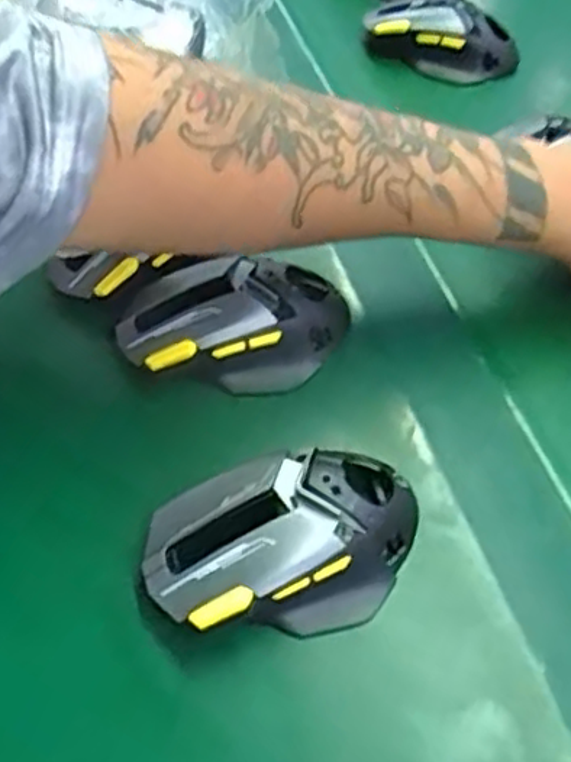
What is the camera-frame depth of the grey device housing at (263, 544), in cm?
35.8
